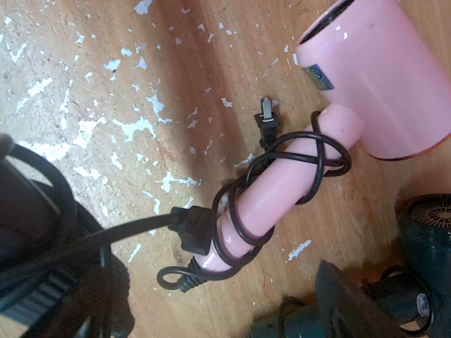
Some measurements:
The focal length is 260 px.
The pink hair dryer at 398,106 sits 0.170 m from the gripper's fingertips.
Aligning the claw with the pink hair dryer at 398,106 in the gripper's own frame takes 0.128 m to the right and 0.021 m up.
